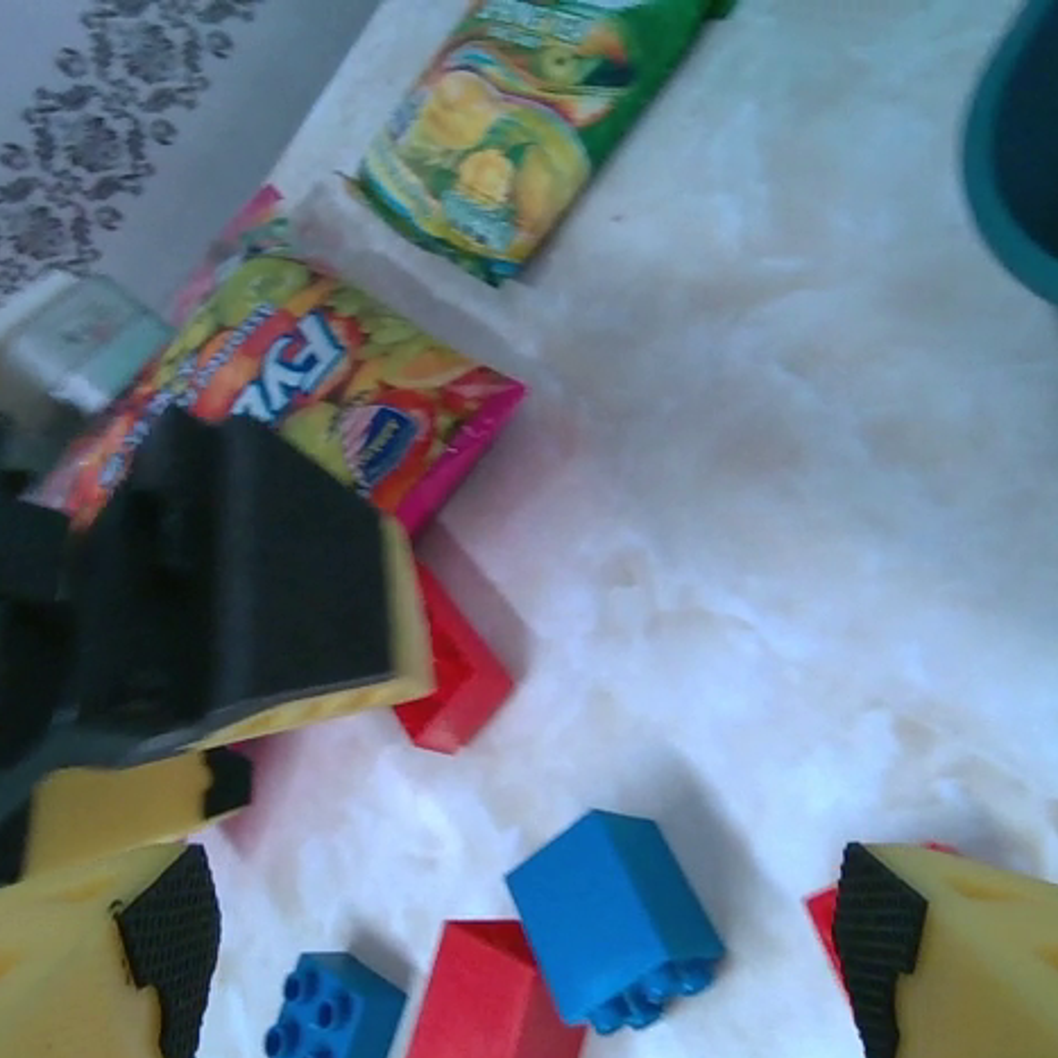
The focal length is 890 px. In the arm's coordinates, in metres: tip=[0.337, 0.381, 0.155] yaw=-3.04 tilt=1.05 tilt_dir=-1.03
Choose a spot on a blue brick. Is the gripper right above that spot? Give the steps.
Blue brick: pixel (615, 916)
Spot straight below the gripper: (905, 938)
Offset right in the picture ≈ -0.056 m
Offset up in the picture ≈ 0.006 m
Picture right, in the arm's axes = (cos(yaw), sin(yaw)) = (cos(-3.04), sin(-3.04)) = (-0.995, -0.101)
Picture up, in the arm's axes = (-sin(yaw), cos(yaw)) = (0.101, -0.995)
Move = offset right · picture right + offset up · picture up = -0.056 · (-0.995, -0.101) + 0.006 · (0.101, -0.995) = (0.056, 0.000) m
New position = tip + move = (0.337, 0.381) + (0.056, 0.000) = (0.393, 0.381) m
Distance to move = √(0.056² + 0.000²) = 0.056 m
Lined up (within 0.02 m)? 0.056 ≥ 0.02, so no
